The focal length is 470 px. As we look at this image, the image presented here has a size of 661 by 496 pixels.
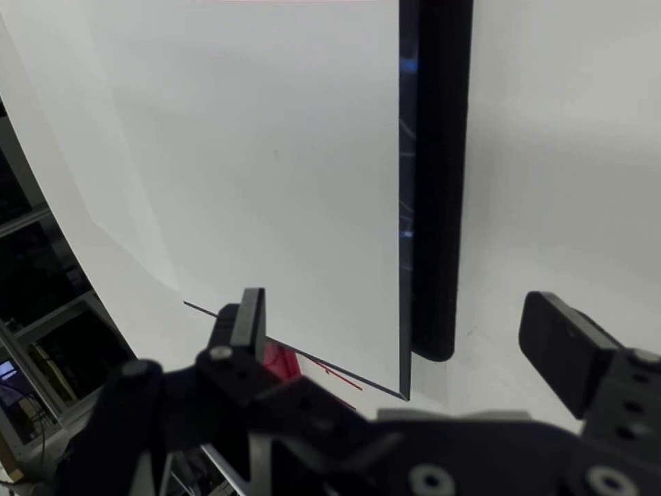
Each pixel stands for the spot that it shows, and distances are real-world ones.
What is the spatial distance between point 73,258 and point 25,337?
2.026m

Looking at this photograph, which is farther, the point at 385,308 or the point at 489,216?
the point at 385,308

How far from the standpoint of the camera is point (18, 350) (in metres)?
1.644

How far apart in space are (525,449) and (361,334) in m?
0.197

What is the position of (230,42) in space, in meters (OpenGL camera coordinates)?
(-0.047, 0.095, -0.215)

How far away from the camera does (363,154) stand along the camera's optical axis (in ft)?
0.686

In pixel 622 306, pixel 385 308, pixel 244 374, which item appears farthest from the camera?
pixel 385 308

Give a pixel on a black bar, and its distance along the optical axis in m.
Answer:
(440, 178), 0.222 m

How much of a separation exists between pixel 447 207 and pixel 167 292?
18.45 inches

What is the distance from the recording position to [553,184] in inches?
7.58

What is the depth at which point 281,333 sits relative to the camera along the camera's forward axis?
1.068 feet

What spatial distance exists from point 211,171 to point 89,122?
0.145 meters

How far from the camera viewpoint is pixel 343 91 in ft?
0.650

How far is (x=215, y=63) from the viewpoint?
227 millimetres

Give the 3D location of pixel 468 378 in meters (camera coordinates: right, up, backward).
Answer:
(0.081, -0.077, -0.285)

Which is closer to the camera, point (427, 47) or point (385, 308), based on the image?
point (427, 47)

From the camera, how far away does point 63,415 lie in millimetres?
1416

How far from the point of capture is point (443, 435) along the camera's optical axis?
0.088 meters
